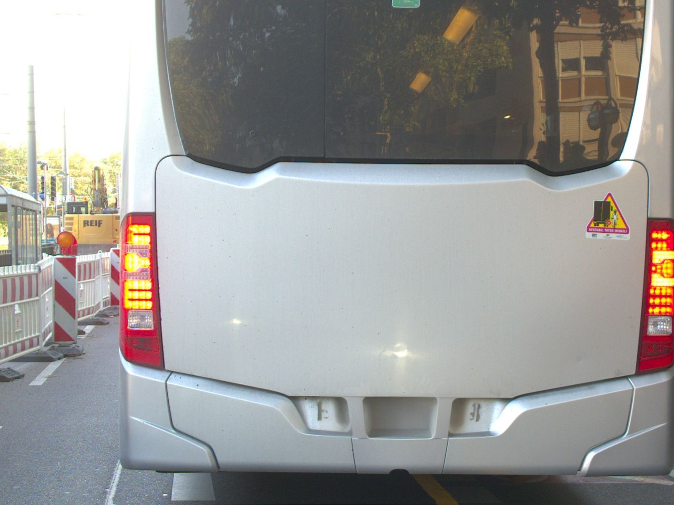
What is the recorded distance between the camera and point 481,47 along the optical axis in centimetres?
622

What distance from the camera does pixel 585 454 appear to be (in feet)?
20.6

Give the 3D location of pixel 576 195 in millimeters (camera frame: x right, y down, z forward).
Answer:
(1045, -247, 6301)

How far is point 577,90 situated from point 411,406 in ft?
5.07

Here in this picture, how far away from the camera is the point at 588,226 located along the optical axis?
20.7 feet

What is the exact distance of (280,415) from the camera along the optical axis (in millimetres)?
6278

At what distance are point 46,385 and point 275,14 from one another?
27.5ft

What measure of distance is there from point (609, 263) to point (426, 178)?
0.88 metres

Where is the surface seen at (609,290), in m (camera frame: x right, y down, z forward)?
(1.18, 0.16, 6.29)

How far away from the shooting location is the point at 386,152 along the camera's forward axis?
624cm

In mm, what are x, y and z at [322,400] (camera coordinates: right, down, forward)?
(-64, 636, 6252)

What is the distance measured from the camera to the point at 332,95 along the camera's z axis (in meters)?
6.29

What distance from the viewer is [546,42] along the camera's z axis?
20.7 feet

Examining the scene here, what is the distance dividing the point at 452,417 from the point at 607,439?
27.5 inches

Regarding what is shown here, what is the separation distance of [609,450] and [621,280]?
28.9 inches

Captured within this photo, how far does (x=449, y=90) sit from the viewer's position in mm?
6252

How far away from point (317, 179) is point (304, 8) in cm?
75

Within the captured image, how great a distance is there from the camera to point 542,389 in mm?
6295
